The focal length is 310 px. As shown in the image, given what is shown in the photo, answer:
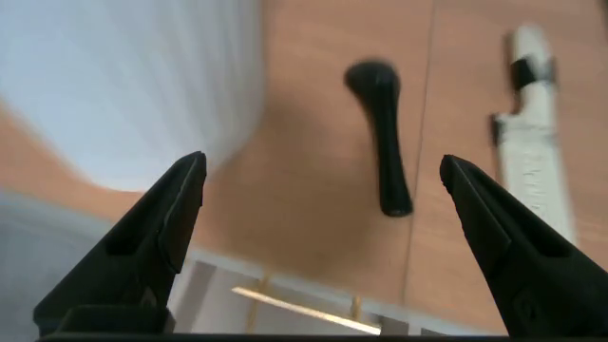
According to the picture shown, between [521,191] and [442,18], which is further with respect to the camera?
[442,18]

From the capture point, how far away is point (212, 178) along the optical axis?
0.21m

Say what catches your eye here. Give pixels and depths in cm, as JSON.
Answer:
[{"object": "black utensil", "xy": [382, 133], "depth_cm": 22.3}, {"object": "white-handled knife", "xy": [537, 162], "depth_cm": 22.6}]

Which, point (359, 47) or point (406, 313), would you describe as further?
point (359, 47)

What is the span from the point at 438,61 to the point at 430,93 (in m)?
0.04

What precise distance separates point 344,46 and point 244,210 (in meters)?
0.18

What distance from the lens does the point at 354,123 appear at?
24.0 centimetres

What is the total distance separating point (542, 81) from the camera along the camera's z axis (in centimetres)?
27.3

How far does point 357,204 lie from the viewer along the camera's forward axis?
8.19 inches

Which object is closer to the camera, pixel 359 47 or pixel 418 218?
pixel 418 218

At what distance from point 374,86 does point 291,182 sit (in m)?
0.10

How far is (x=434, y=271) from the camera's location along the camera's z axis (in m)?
0.19

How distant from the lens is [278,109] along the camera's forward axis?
23.9 cm

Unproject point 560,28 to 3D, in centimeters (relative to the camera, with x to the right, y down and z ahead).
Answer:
(27.2, -14.9, 33.3)

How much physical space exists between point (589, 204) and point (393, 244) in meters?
0.16

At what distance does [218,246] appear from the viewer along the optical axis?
18.7 centimetres

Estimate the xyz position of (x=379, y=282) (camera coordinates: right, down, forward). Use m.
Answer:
(0.045, 0.068, 0.186)

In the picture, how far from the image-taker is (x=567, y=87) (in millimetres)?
288
